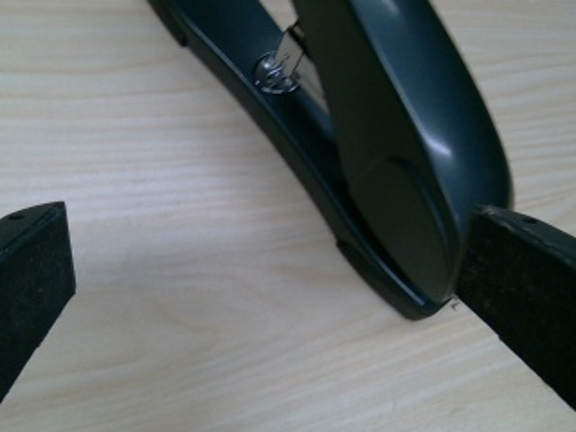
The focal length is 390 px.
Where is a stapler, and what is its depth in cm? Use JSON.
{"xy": [353, 85], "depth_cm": 14.2}
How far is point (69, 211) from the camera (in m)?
0.167
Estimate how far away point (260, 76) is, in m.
0.192
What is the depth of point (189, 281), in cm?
16.9
